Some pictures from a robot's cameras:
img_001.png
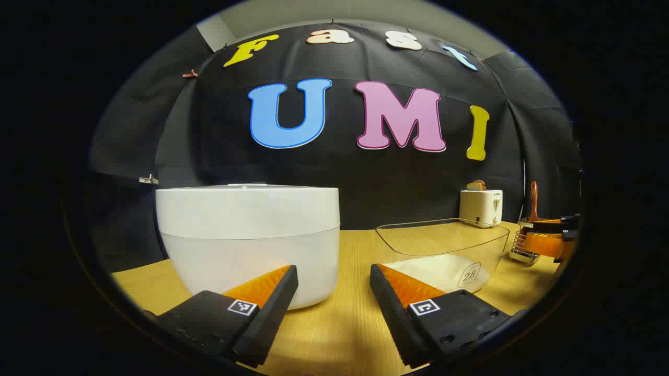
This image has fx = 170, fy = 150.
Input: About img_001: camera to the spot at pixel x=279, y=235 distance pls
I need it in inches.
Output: 5.7
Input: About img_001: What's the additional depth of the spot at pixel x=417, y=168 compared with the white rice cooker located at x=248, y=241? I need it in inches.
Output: 16.9
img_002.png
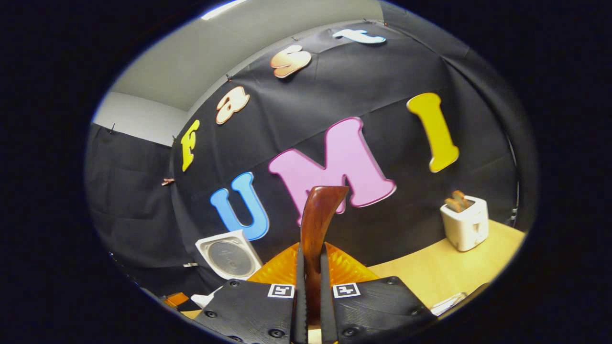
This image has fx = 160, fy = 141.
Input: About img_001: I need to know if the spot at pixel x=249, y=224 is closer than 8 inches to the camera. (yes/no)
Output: yes
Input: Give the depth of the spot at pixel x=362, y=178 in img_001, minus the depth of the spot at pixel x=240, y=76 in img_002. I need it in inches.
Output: -4.2
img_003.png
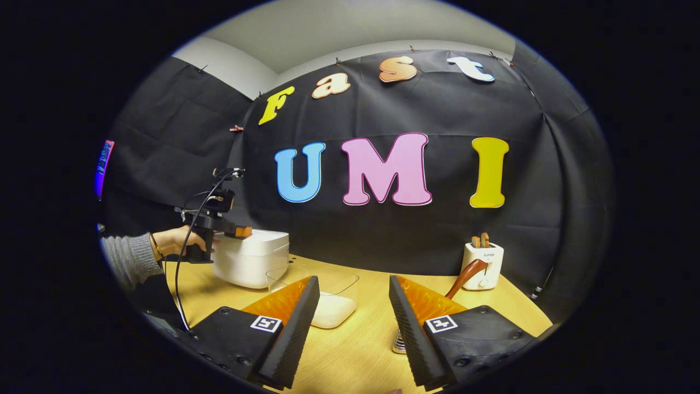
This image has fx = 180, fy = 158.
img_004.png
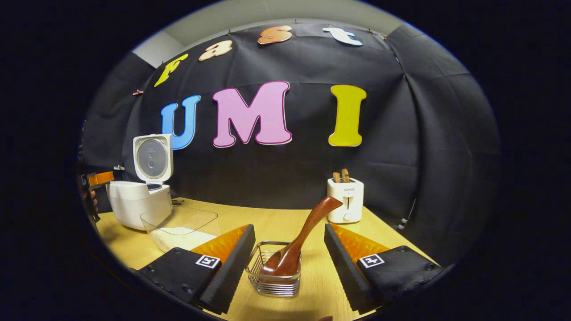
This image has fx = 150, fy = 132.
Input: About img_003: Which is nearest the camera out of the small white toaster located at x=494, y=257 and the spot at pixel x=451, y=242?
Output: small white toaster located at x=494, y=257
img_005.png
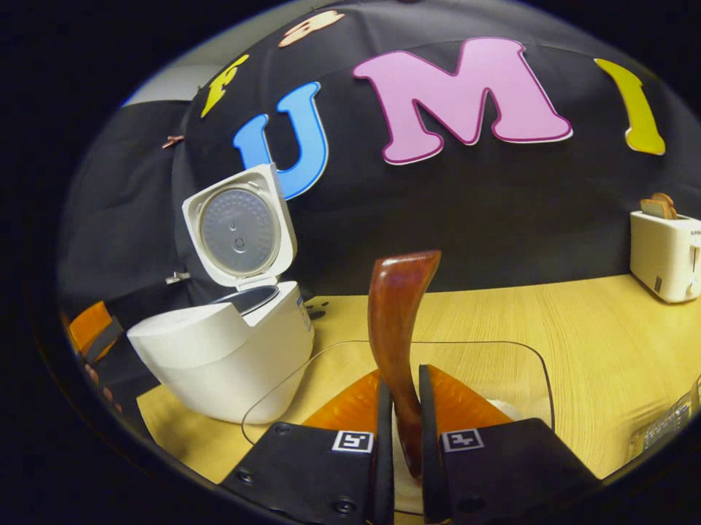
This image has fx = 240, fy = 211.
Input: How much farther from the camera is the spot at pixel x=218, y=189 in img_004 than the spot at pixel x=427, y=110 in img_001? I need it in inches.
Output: 7.1
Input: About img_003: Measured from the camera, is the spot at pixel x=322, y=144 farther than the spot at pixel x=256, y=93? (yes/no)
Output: no
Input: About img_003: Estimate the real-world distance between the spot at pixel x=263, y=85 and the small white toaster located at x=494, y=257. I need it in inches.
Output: 79.6
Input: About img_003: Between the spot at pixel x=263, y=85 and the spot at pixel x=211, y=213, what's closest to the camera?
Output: spot at pixel x=211, y=213
